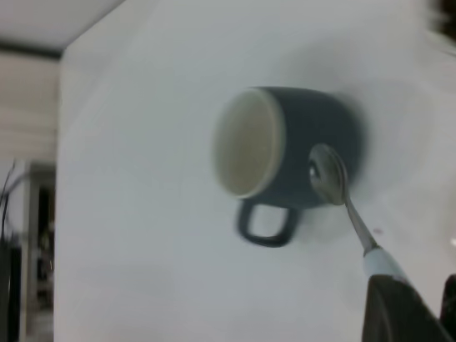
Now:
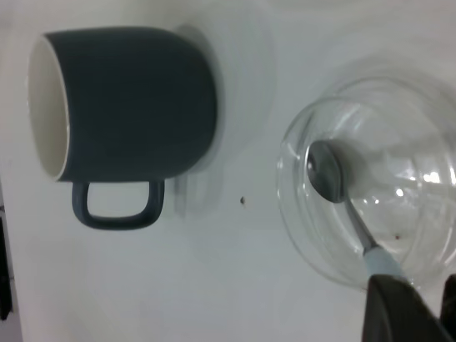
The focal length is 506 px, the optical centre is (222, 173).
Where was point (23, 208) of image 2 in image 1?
[86, 232]
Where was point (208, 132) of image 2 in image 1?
[353, 173]
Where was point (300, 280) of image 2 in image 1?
[436, 293]
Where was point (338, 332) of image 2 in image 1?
out of view
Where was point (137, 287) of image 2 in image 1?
[238, 303]
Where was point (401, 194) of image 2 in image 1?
out of view
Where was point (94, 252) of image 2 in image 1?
[183, 272]
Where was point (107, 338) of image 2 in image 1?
out of view
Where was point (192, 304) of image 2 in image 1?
[306, 316]
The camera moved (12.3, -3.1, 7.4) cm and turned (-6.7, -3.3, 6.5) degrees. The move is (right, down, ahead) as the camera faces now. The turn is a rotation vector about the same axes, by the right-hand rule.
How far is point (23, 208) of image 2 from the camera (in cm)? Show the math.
In image 1: (86, 232)
Lens distortion: small
With the camera's turn undone = (86, 232) rotated by (6.7, 3.3, -6.5) degrees = (122, 185)
Shift in x = 122 - 23 = 99 px
Pixels from centre = 122 - 222 = -100 px
Depth = (focal length * move right - pixels from centre * move ahead) / shift = (506 * 12.3 - (-100) * 7.4) / 99 = (6223.8 - (-740)) / 99 = 6963.8 / 99 = 70.3 cm
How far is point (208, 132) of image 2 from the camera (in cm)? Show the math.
In image 1: (353, 173)
Lens distortion: small
With the camera's turn undone = (353, 173) rotated by (6.7, 3.3, -6.5) degrees = (382, 96)
Shift in x = 382 - 208 = 174 px
Pixels from centre = 382 - 222 = 160 px
Depth = (focal length * move right - pixels from centre * move ahead) / shift = (506 * 12.3 - 160 * 7.4) / 174 = (6223.8 - 1184) / 174 = 5039.8 / 174 = 29.0 cm
